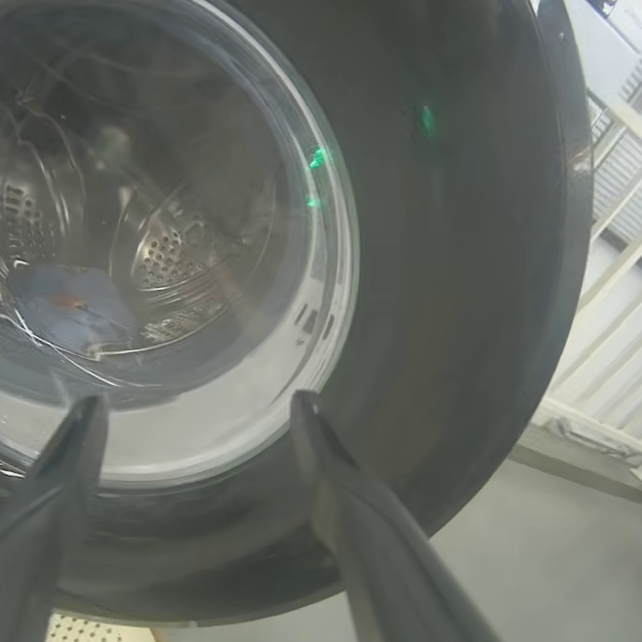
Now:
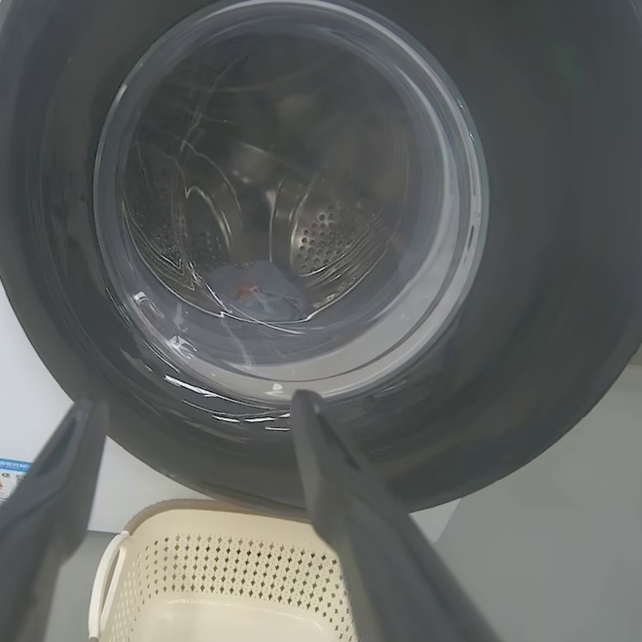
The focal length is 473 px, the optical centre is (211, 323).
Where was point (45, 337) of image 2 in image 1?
out of view
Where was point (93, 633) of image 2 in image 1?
out of view
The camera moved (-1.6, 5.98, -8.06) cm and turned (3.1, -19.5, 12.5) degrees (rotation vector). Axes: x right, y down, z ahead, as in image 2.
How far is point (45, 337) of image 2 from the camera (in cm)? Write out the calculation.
Same point in image 1: out of view, so can't triangulate
Estimated depth ≈ 42.3 cm
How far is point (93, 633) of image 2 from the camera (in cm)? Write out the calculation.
Same point in image 1: out of view, so can't triangulate
Estimated depth ≈ 37.0 cm
